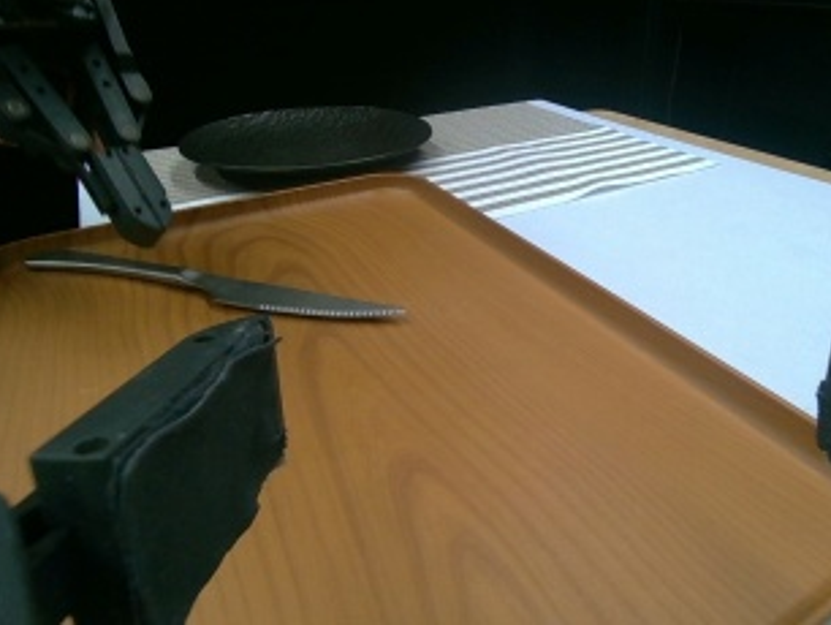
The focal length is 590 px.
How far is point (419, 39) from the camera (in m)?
0.904
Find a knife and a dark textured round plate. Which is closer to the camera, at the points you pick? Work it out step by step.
Knife: at (237, 292), depth: about 29.5 cm
Dark textured round plate: at (319, 139), depth: about 53.7 cm
Depths: 29.5 < 53.7
Answer: knife
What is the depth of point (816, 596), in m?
0.157
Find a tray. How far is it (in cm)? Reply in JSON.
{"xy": [541, 471], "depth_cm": 19.8}
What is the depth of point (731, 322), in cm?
28.7
